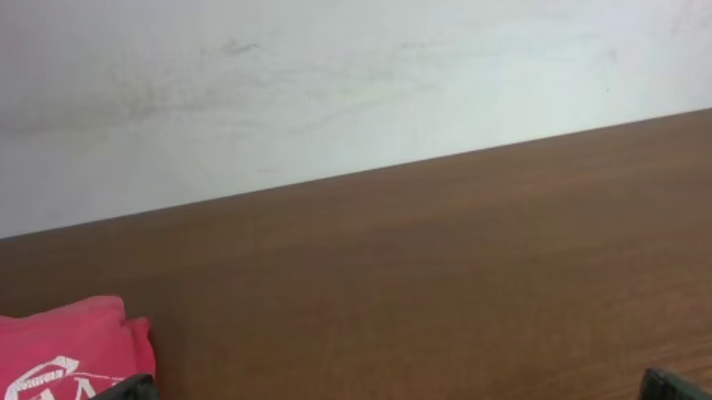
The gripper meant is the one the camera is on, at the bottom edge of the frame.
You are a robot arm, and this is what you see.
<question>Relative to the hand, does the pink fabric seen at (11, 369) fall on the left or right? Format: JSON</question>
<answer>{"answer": "left"}</answer>
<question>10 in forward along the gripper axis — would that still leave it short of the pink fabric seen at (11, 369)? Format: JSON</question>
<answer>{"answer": false}</answer>
